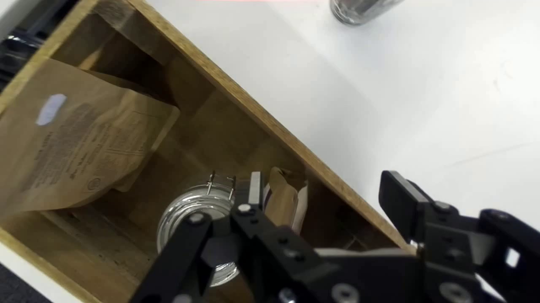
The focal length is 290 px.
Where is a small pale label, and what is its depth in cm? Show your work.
Pixel: (51, 109)
Opposite edges: (39, 125), (61, 93)
Apparent size = sqrt((61 - 39)^2 + (125 - 93)^2) = 39 px
Real size ≈ 2.6 cm
Depth = focal length * real size / apparent size = 290 * 2.6 / 39 = 19.3 cm
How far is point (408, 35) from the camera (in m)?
0.38
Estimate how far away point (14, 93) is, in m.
0.22
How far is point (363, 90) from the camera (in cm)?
38.2
